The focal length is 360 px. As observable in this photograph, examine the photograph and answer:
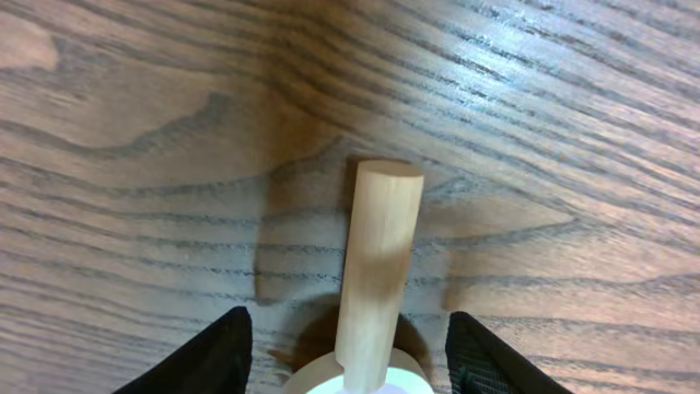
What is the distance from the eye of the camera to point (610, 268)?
9.8 cm

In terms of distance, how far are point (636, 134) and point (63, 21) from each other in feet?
0.448

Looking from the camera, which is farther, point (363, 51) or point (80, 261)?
point (80, 261)

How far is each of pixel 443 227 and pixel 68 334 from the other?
12.4 centimetres

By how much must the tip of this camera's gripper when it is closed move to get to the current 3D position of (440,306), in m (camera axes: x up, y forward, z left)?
(0.002, 0.009, -0.027)

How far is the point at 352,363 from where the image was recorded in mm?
90

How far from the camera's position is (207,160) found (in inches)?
3.56

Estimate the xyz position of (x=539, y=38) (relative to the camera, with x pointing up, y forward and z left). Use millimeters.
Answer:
(35, 78, -41)

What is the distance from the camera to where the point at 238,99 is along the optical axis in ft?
0.276

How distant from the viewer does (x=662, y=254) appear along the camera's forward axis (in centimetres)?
9.6

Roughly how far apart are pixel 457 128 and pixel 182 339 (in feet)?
0.343

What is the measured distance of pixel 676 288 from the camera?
0.328 ft

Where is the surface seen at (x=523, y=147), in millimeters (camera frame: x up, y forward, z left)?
(12, 87, -42)

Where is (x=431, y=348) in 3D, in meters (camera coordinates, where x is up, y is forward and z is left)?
(-0.047, 0.110, -0.025)

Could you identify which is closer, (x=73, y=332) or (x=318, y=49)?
(x=318, y=49)

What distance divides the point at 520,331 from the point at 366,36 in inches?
3.69

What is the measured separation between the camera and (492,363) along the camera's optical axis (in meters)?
0.066

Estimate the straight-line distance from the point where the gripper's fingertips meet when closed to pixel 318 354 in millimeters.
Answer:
24

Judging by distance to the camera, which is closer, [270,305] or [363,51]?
[363,51]

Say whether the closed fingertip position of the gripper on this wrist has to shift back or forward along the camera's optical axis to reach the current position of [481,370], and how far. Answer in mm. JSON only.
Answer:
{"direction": "back", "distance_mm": 24}

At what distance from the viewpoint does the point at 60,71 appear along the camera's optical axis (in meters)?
0.084

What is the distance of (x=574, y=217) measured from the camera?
9.3cm

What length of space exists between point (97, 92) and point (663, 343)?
17.3cm

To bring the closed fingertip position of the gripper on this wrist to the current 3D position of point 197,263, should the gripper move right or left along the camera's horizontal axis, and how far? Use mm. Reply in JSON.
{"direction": "left", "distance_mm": 44}

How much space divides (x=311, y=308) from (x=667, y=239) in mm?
100
